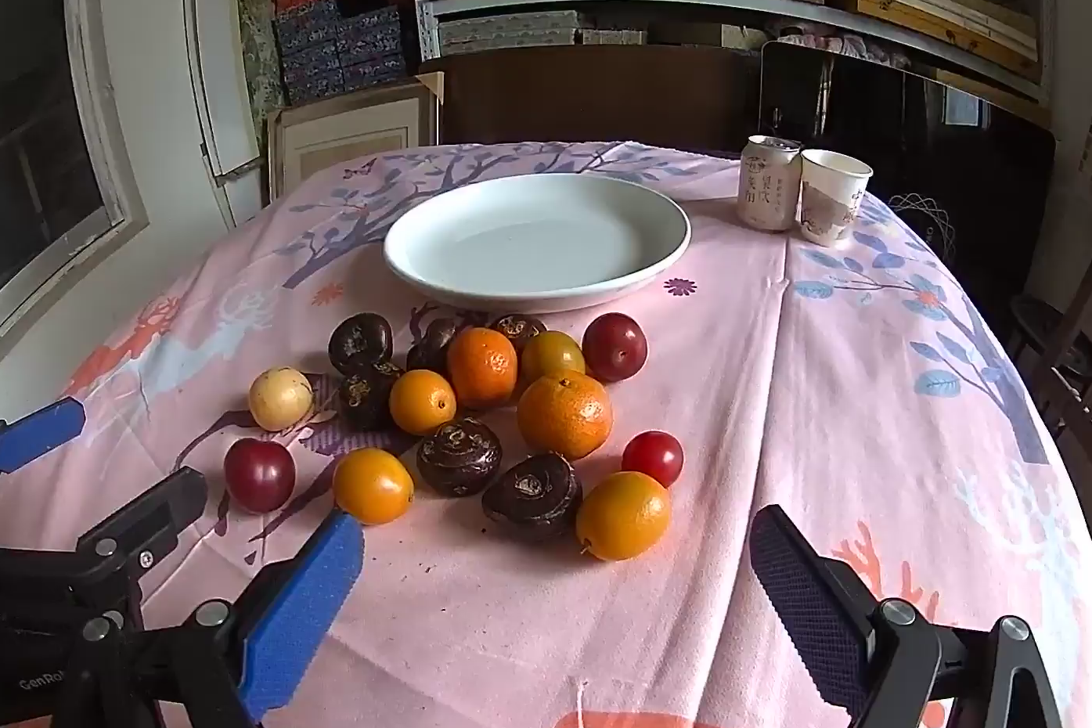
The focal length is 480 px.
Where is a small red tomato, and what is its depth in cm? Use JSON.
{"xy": [654, 452], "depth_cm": 21.6}
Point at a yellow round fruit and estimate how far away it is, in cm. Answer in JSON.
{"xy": [623, 515], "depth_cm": 18.6}
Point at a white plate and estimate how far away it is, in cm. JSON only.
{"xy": [523, 243], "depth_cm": 42.1}
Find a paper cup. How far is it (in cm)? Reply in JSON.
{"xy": [831, 180], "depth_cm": 36.5}
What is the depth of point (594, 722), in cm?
14.2
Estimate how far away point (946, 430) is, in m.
0.225
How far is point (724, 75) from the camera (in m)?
1.005
